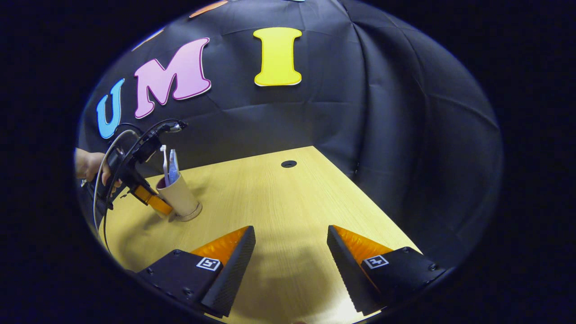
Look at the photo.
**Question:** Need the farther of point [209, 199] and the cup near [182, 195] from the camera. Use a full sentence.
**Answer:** Out of point [209, 199] and the cup near [182, 195], the one further from the camera is point [209, 199].

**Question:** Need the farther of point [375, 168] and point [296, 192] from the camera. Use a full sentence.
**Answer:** Out of point [375, 168] and point [296, 192], the one further from the camera is point [375, 168].

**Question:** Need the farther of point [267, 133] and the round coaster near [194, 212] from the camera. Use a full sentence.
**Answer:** Out of point [267, 133] and the round coaster near [194, 212], the one further from the camera is point [267, 133].

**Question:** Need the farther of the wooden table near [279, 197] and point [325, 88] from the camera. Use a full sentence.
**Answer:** Out of the wooden table near [279, 197] and point [325, 88], the one further from the camera is point [325, 88].

